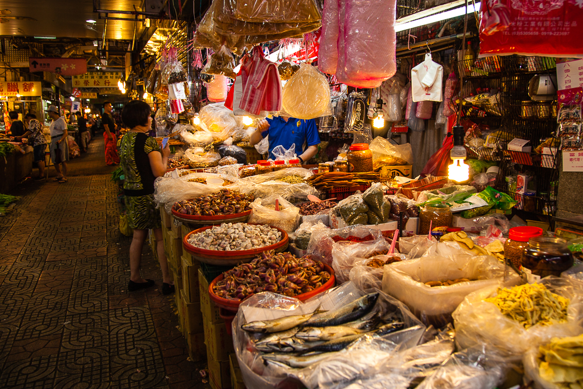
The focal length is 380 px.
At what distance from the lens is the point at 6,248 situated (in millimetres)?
5948

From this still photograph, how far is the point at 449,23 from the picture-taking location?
455 centimetres

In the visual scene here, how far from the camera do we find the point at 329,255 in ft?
8.53

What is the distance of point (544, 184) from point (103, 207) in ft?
27.3

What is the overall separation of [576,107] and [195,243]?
11.2ft

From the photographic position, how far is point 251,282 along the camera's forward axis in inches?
85.8

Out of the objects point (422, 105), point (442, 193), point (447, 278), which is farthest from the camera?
point (422, 105)

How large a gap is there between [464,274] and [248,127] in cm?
595

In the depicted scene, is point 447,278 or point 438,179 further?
point 438,179

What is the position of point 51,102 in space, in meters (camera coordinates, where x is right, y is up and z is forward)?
(-15.14, 5.82, 23.76)

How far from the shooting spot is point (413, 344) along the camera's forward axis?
1561 millimetres

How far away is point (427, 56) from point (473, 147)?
120 cm

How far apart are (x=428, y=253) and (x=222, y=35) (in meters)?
2.28

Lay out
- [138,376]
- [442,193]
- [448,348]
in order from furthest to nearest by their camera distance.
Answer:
[442,193], [138,376], [448,348]

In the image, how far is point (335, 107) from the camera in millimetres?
5720

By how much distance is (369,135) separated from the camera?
18.5ft

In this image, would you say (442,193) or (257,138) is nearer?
(442,193)

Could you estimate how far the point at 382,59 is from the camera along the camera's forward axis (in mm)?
2493

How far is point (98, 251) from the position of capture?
5842 mm

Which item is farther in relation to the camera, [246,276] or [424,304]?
[246,276]

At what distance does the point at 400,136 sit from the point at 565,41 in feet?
11.9

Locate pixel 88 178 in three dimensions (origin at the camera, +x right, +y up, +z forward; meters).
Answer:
(-6.79, 0.55, 12.68)

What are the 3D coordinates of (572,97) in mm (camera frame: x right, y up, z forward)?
(2466, 851, 3347)
